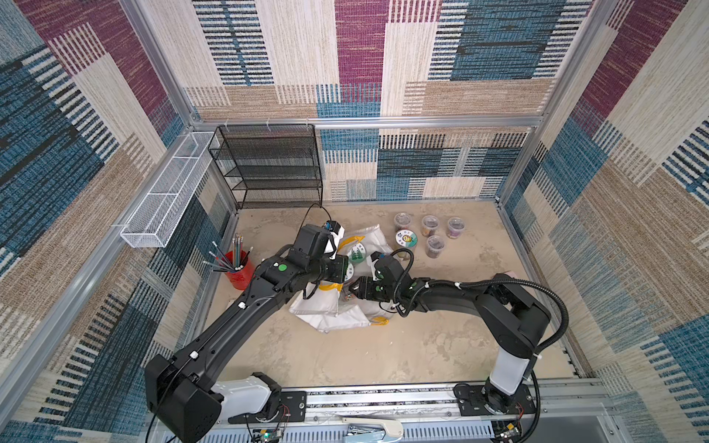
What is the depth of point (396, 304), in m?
0.711
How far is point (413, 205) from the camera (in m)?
1.236
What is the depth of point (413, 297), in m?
0.662
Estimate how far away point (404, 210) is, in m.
1.220
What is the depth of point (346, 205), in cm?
125.9
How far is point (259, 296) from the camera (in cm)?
48.4
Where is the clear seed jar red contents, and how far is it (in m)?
(430, 222), 1.086 m
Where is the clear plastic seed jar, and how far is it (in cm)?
(403, 219), 110.1 cm
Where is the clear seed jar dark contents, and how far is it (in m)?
(455, 225), 1.076 m
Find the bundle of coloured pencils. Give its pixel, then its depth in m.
(237, 240), 0.909 m
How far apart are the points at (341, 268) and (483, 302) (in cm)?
31.2
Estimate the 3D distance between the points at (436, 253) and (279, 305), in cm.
67.0
